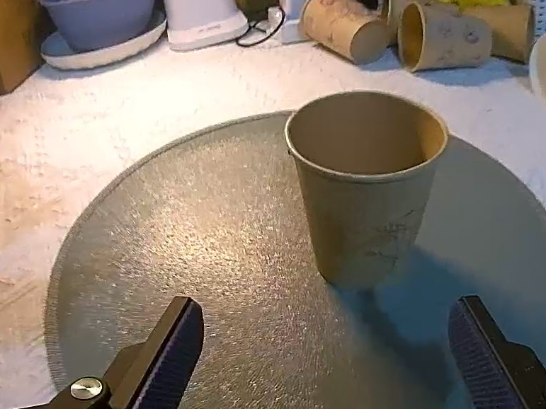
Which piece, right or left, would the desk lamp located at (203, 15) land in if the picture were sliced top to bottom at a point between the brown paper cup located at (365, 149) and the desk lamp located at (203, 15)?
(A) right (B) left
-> (B)
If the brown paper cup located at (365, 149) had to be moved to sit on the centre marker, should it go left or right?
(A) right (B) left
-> (B)
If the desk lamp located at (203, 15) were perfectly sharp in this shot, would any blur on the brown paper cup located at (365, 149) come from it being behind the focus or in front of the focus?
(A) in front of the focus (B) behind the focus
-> (A)
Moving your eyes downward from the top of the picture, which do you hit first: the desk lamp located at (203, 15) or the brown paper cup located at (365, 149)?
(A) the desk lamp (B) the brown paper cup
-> (A)
